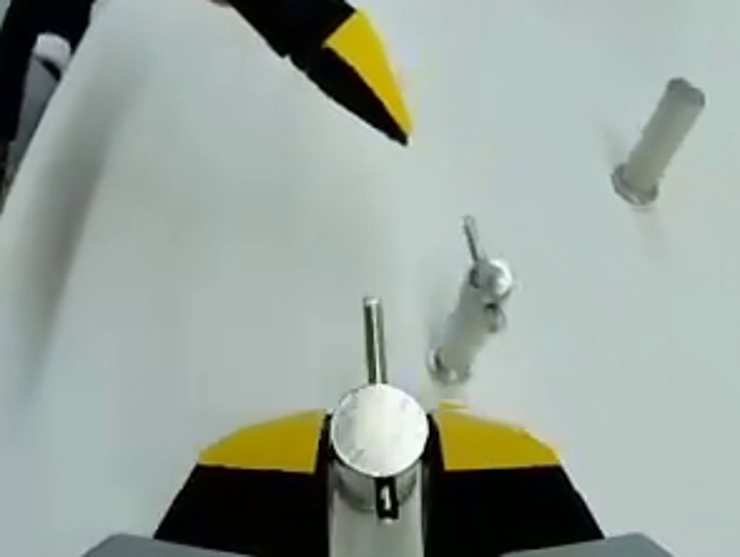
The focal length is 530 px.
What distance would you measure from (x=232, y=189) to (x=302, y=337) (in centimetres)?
8.1

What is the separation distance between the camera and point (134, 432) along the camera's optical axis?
176 millimetres

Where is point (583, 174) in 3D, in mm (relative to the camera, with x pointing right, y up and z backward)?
(108, 49, -250)

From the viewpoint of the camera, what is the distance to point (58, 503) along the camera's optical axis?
15.8cm

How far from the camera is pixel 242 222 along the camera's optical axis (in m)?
0.227

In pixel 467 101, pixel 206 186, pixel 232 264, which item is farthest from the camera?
pixel 467 101

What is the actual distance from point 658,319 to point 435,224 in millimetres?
108

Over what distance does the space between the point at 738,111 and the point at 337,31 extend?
0.946ft

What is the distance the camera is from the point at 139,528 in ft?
0.519

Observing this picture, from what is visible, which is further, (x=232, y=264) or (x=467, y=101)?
(x=467, y=101)

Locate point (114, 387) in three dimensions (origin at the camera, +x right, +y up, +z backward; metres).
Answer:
(-0.095, -0.045, -0.184)

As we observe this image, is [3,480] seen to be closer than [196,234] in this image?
Yes

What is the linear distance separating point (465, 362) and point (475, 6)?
0.264 m

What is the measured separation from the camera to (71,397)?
180 mm

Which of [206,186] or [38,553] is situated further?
[206,186]

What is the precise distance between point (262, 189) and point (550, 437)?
161 millimetres

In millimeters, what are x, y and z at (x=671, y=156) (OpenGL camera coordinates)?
(140, 51, -216)

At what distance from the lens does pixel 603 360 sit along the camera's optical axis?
199 millimetres

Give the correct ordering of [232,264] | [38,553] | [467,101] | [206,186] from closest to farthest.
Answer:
[38,553] → [232,264] → [206,186] → [467,101]

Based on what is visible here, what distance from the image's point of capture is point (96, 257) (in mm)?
213

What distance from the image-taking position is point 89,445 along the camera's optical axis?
17.1 cm

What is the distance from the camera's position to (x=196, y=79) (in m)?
0.276

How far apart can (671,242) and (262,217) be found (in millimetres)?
193
